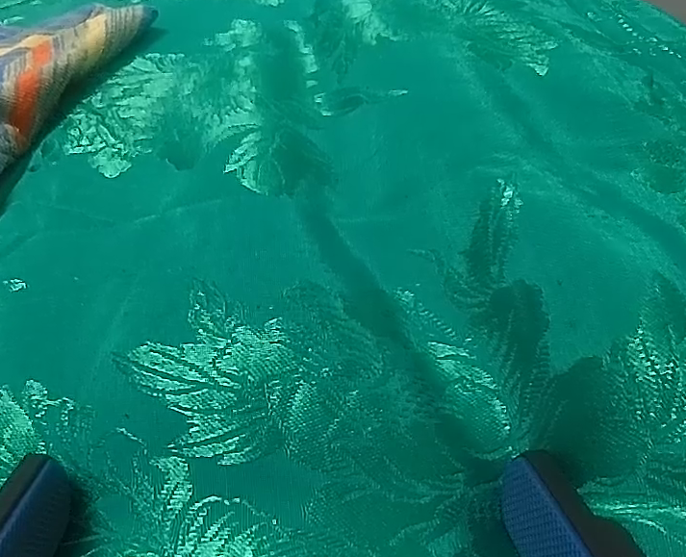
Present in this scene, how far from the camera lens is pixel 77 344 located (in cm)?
12.5

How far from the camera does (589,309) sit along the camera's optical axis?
11.9cm

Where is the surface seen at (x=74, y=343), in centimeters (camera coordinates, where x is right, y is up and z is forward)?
(-6.0, -1.5, 12.5)

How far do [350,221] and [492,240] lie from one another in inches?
1.44

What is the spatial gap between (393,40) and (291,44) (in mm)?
48

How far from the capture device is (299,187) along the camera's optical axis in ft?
0.55

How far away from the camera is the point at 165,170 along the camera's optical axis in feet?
0.59

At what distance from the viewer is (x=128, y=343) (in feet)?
0.41

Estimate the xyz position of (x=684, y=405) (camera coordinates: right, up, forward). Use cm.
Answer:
(6.7, -2.3, 10.1)

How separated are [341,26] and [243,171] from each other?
0.12 metres

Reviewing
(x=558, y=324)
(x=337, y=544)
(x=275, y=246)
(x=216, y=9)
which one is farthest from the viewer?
(x=216, y=9)

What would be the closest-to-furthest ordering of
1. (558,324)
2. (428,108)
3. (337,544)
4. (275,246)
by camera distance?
(337,544) → (558,324) → (275,246) → (428,108)

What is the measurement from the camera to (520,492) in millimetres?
95

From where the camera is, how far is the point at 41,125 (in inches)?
8.43

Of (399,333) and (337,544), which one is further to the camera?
(399,333)

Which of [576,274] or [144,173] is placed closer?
[576,274]

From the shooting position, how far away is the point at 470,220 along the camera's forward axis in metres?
0.14

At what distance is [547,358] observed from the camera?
0.373 feet

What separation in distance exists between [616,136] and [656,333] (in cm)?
7.7

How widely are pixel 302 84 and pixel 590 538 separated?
0.608ft

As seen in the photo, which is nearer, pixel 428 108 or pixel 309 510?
pixel 309 510

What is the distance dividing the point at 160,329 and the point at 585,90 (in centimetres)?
15.3

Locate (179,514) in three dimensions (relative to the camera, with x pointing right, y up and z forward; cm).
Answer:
(-2.8, -4.1, 9.7)
